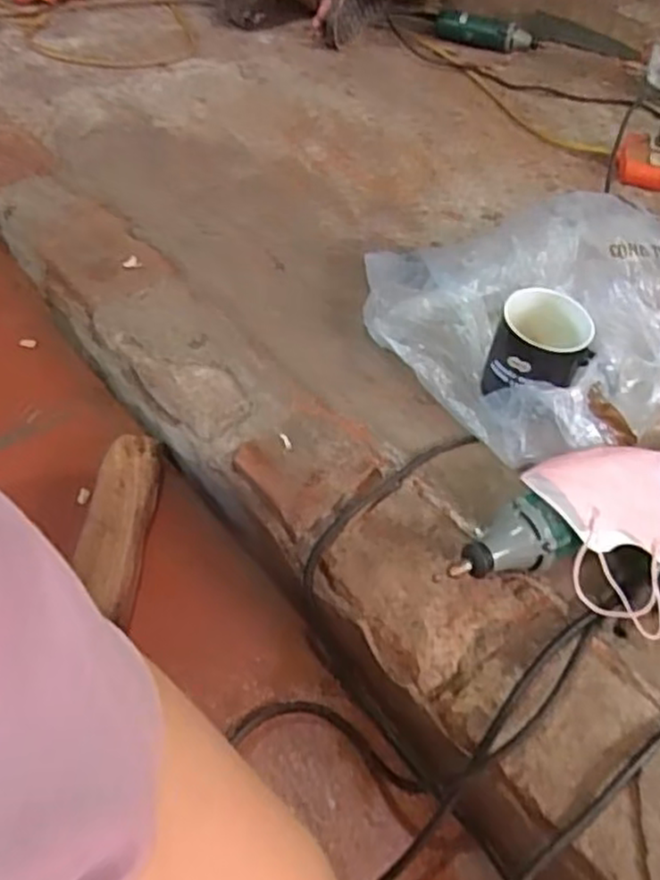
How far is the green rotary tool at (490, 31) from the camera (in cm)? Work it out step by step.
Opposite edges: (433, 22), (535, 43)
Physical size parallel to the image plane ≈ 19.9 cm
Apparent size = √((535 − 433)² + (43 − 22)²) = 104 px
Focal length ≈ 710 px
Distance from the camera = focal length × physical size / apparent size = 710 × 19.9 / 104 = 135.9 cm
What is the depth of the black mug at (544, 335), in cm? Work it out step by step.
Opposite edges: (487, 354), (594, 354)
Physical size parallel to the image plane ≈ 9.7 cm
Apparent size = 594 − 487 = 107 px
Distance from the camera = focal length × physical size / apparent size = 710 × 9.7 / 107 = 64.4 cm
